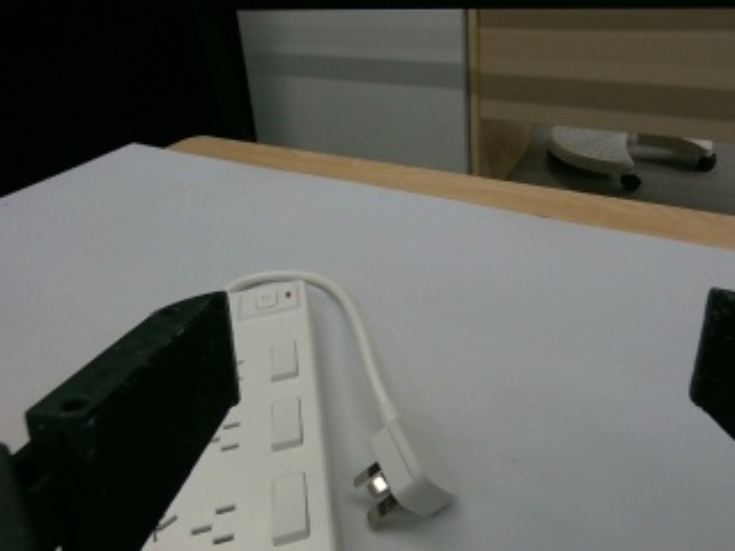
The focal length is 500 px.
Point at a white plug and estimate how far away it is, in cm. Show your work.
Pixel: (405, 478)
Endpoints: (381, 429), (412, 511)
Size in the image = sqrt((412 - 381)^2 + (511 - 429)^2) = 88 px
Actual size ≈ 3.5 cm
Depth = focal length * actual size / size in the image = 500 * 3.5 / 88 = 19.9 cm
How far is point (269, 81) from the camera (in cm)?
169.2
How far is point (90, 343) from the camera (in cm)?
33.5
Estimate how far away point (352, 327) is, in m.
0.33
